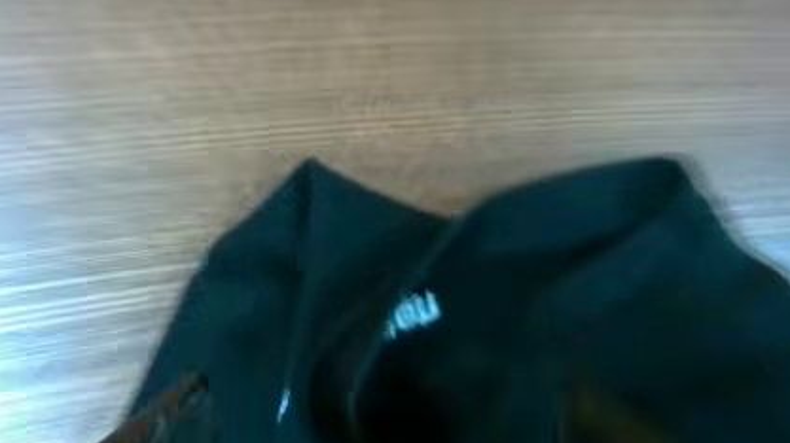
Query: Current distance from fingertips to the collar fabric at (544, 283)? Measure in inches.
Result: 3.8
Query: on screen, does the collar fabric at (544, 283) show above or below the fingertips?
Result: above
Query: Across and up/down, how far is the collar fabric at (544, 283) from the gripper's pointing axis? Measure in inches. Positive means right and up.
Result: (1.8, -1.2)
